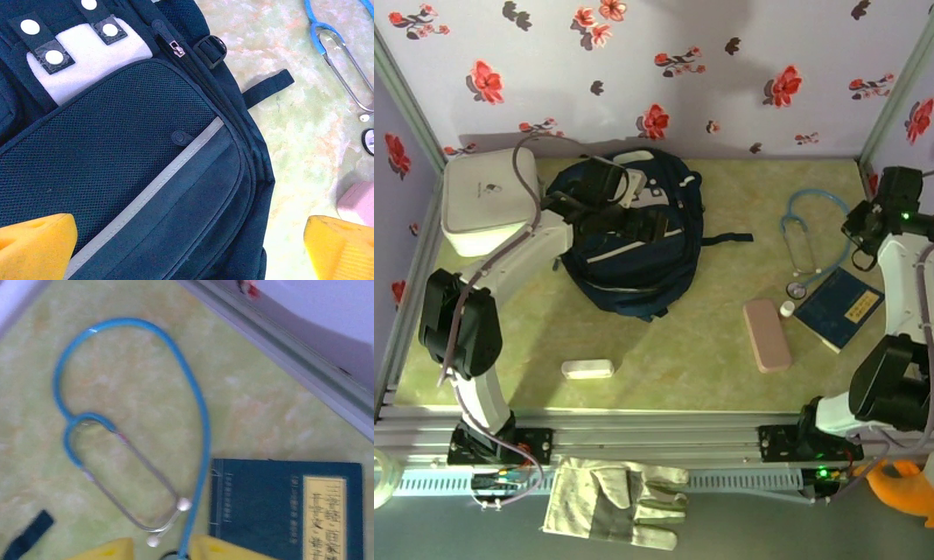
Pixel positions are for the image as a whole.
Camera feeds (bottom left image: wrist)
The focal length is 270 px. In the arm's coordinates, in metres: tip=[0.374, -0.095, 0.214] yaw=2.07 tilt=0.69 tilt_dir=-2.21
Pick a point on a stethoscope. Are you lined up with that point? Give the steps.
Stethoscope: at (109, 423)
Spot straight below the gripper: (222, 510)
Gap right in the image ~ -0.128 m
Gap up in the image ~ 0.104 m
Image right, in the arm's axes = (cos(yaw), sin(yaw)) = (cos(2.07), sin(2.07)) = (-0.479, 0.878)
Image up, in the arm's axes = (-sin(yaw), cos(yaw)) = (-0.878, -0.479)
Move = gap right * image right + gap up * image up = -0.128 * (-0.479, 0.878) + 0.104 * (-0.878, -0.479) = (-0.030, -0.162) m
Goal = tip + move = (0.374, -0.095) + (-0.030, -0.162) = (0.344, -0.257) m
Length of the move = sqrt((-0.030)**2 + (-0.162)**2) = 0.165 m
Lined up (within 0.02 m)? 0.165 >= 0.02, so no
